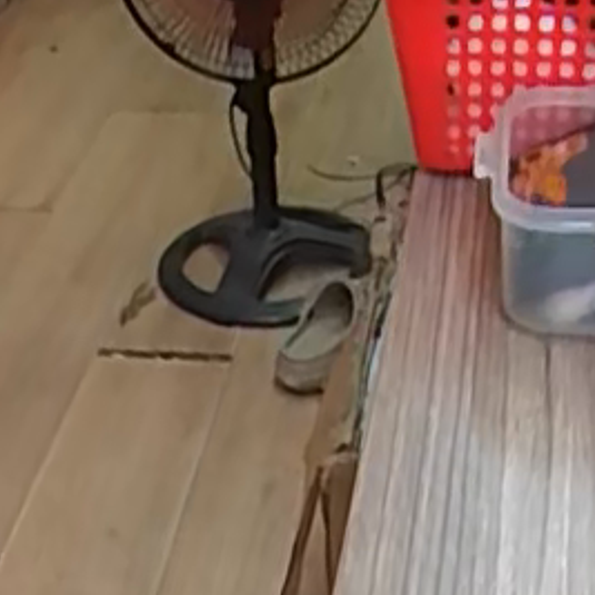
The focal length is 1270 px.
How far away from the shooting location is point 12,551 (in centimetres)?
137.3

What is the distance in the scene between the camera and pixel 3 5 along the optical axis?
110.94 inches

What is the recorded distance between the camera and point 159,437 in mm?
1552

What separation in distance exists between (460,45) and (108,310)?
1.42m

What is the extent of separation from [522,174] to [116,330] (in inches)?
53.95

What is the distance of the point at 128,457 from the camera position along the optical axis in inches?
60.00

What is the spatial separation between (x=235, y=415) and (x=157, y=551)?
233 millimetres

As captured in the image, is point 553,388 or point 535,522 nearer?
point 535,522

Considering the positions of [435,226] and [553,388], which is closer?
[553,388]

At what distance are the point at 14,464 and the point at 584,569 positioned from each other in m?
1.25

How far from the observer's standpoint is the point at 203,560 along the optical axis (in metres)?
1.37

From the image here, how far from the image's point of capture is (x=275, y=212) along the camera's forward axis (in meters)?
1.84

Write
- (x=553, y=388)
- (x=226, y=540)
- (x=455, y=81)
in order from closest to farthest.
(x=553, y=388)
(x=455, y=81)
(x=226, y=540)

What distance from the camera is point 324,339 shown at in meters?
1.60

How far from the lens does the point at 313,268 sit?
1.77 m

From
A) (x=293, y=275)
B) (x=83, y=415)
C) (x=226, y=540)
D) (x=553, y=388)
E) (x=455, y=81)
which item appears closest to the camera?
(x=553, y=388)

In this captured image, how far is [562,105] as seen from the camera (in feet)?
1.51

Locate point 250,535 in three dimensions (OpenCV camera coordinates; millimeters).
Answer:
(-52, 261, 1395)

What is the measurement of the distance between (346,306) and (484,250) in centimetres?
120.8

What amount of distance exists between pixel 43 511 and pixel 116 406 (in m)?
0.23

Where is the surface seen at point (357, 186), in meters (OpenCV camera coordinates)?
(0.094, -0.175, 1.989)

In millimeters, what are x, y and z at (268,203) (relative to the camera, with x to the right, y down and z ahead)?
(-43, -139, 1876)
